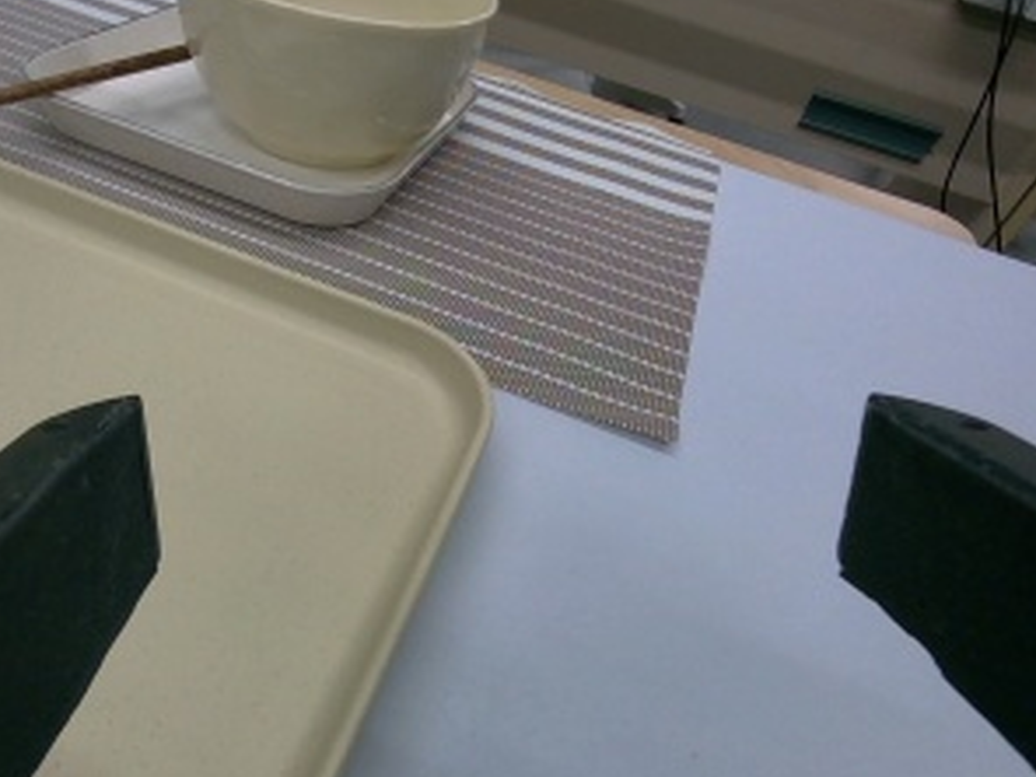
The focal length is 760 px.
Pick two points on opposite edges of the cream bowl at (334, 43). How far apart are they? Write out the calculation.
True span ≈ 9.6 cm
Edge pixels: (197, 63), (470, 63)
Span in pixels = 470 - 197 = 273 px
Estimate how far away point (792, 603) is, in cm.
18.4
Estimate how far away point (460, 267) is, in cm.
26.5
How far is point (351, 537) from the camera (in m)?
0.170
